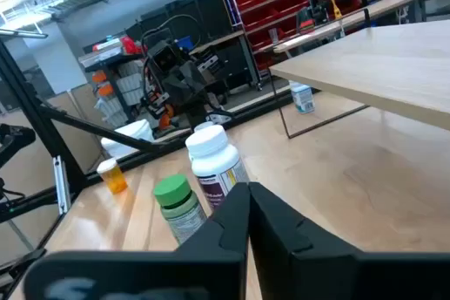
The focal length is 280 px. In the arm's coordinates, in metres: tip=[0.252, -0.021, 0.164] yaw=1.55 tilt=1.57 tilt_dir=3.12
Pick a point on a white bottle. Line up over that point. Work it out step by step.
White bottle: at (218, 168)
Spot straight below the gripper: below the image
Error right in the image ≈ -0.043 m
Error up in the image ≈ 0.209 m
Image right, in the arm's axes = (cos(yaw), sin(yaw)) = (cos(1.55), sin(1.55)) = (0.021, 1.000)
Image up, in the arm's axes = (-sin(yaw), cos(yaw)) = (-1.000, 0.021)
Move = error right × image right + error up × image up = -0.043 × (0.021, 1.000) + 0.209 × (-1.000, 0.021) = (-0.210, -0.039) m
Goal = tip + move = (0.252, -0.021) + (-0.210, -0.039) = (0.042, -0.060) m
Distance to move = √((-0.210)² + (-0.039)²) = 0.214 m
Already lined up (within 0.02 m)? 0.214 ≥ 0.02, so no
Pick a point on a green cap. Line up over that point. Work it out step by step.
Green cap: at (171, 190)
Spot straight below the gripper: below the image
Error right in the image ≈ -0.102 m
Error up in the image ≈ 0.195 m
Image right, in the arm's axes = (cos(yaw), sin(yaw)) = (cos(1.55), sin(1.55)) = (0.021, 1.000)
Image up, in the arm's axes = (-sin(yaw), cos(yaw)) = (-1.000, 0.021)
Move = error right × image right + error up × image up = -0.102 × (0.021, 1.000) + 0.195 × (-1.000, 0.021) = (-0.197, -0.098) m
Goal = tip + move = (0.252, -0.021) + (-0.197, -0.098) = (0.055, -0.119) m
Distance to move = √((-0.197)² + (-0.098)²) = 0.220 m
Already lined up (within 0.02 m)? 0.220 ≥ 0.02, so no
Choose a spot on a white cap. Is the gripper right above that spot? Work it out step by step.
White cap: at (206, 141)
Spot straight below the gripper: below the image
Error right in the image ≈ -0.046 m
Error up in the image ≈ 0.219 m
Image right, in the arm's axes = (cos(yaw), sin(yaw)) = (cos(1.55), sin(1.55)) = (0.021, 1.000)
Image up, in the arm's axes = (-sin(yaw), cos(yaw)) = (-1.000, 0.021)
Move = error right × image right + error up × image up = -0.046 × (0.021, 1.000) + 0.219 × (-1.000, 0.021) = (-0.220, -0.041) m
Goal = tip + move = (0.252, -0.021) + (-0.220, -0.041) = (0.032, -0.062) m
Distance to move = √((-0.220)² + (-0.041)²) = 0.224 m
Lined up (within 0.02 m)? 0.224 ≥ 0.02, so no
